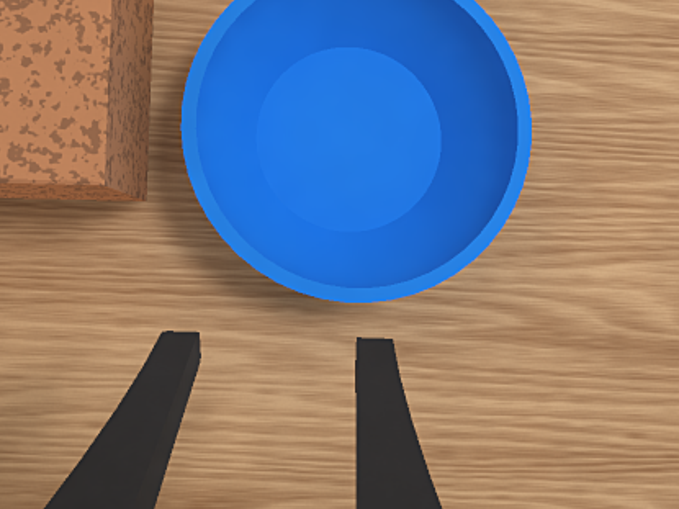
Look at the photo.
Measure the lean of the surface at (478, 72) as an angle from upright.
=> 31°
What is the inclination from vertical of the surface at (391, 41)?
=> 40°
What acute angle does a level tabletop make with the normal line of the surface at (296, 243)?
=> 36°
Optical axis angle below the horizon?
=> 84°
